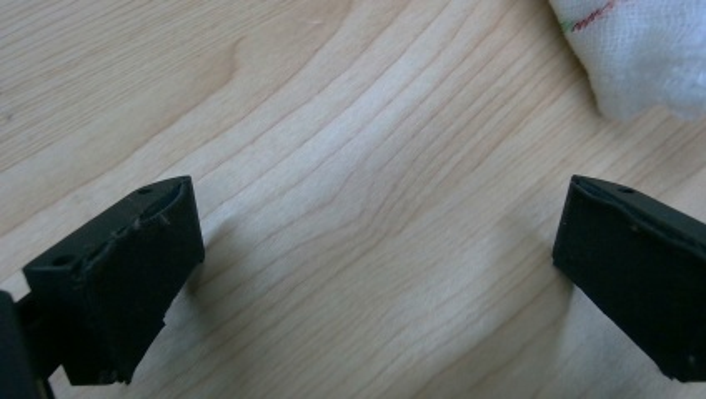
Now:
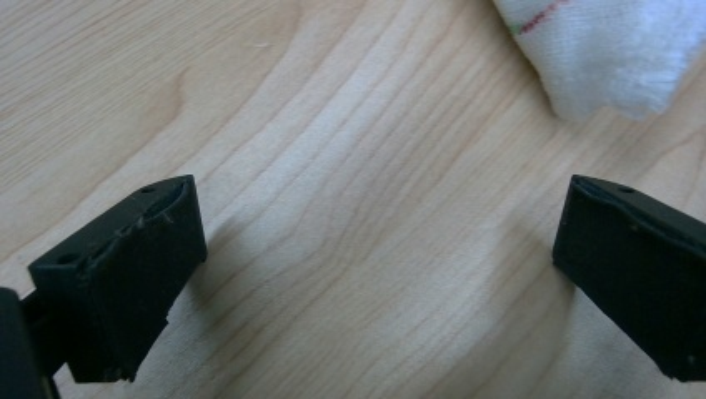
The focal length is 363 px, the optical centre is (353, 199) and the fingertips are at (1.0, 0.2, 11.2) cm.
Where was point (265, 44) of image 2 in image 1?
[318, 21]
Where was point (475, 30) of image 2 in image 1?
[525, 25]
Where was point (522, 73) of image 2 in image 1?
[569, 70]
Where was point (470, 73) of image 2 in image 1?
[517, 67]
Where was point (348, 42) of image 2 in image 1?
[399, 26]
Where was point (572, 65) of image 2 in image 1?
[625, 63]
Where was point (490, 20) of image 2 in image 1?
[542, 16]
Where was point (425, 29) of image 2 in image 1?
[476, 20]
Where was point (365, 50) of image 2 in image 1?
[415, 35]
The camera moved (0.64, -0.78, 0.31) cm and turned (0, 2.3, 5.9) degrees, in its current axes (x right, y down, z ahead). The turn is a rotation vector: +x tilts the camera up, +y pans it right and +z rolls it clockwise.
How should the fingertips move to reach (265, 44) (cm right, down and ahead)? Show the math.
Same point in image 1: (318, 21)
Lens distortion: small
With the camera's turn undone = (318, 21) rotated by (0, -2.3, -5.9) degrees = (285, 25)
Shift in x = 285 - 265 = 20 px
Pixels from centre = 285 - 353 = -68 px
Depth = (focal length * move right - pixels from centre * move ahead) / shift = (363 * 0.64 - (-68) * 0.31) / 20 = (232.32 - (-21.08)) / 20 = 253.4 / 20 = 12.7 cm
Right of the camera = (x - centre x) * depth / focal length = (265 - 353) * 12.7 / 363 = -3.1 cm
Down from the camera = (y - centre y) * depth / focal length = (44 - 199) * 12.7 / 363 = -5.4 cm
Offset = (right, down, depth) - fingertips = (-3.1, -5.4, 12.7) - (1.0, 0.2, 11.2) = (-4.1, -5.6, 1.5) cm
If I closed now, would that point be between the fingertips? no
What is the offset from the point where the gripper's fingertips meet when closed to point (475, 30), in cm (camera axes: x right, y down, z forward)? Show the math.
Same point in image 1: (525, 25)
Lens distortion: small
With the camera's turn undone = (525, 25) rotated by (0, -2.3, -5.9) degrees = (489, 12)
Shift in y = 12 - 30 = -18 px
Pixels from centre = 12 - 199 = -187 px
Depth = (focal length * move down - pixels from centre * move ahead) / shift = (363 * (-0.78) - (-187) * 0.31) / (-18) = (-283.14 - (-57.97)) / (-18) = -225.17 / (-18) = 12.5 cm
Right of the camera = (x - centre x) * depth / focal length = (475 - 353) * 12.5 / 363 = 4.2 cm
Down from the camera = (y - centre y) * depth / focal length = (30 - 199) * 12.5 / 363 = -5.8 cm
Offset = (right, down, depth) - fingertips = (4.2, -5.8, 12.5) - (1.0, 0.2, 11.2) = (3.2, -6.0, 1.3) cm
If I closed now, would that point be between the fingertips? no
